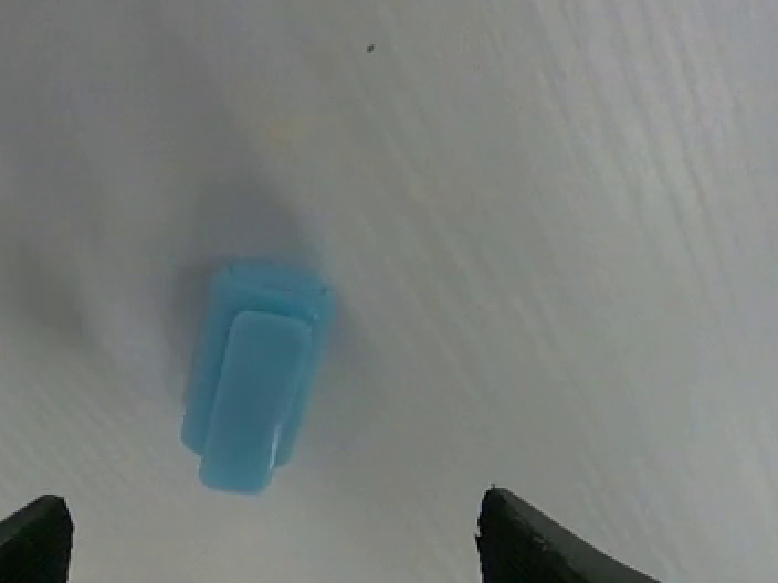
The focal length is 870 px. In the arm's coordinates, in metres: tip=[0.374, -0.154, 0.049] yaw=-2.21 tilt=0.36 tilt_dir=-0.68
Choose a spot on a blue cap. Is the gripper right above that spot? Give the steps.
Blue cap: pixel (272, 310)
Where the gripper would land: (267, 424)
Offset right in the image ≈ 0.002 m
Offset up in the image ≈ 0.025 m
Image right, in the arm's axes = (cos(yaw), sin(yaw)) = (cos(-2.21), sin(-2.21)) = (-0.597, -0.803)
Image up, in the arm's axes = (-sin(yaw), cos(yaw)) = (0.803, -0.597)
Move = offset right * image right + offset up * image up = 0.002 * (-0.597, -0.803) + 0.025 * (0.803, -0.597) = (0.019, -0.017) m
New position = tip + move = (0.374, -0.154) + (0.019, -0.017) = (0.393, -0.171) m
Length of the move = sqrt(0.019^2 + (-0.017)^2) = 0.025 m
Lined up (within 0.02 m)? 0.025 >= 0.02, so no
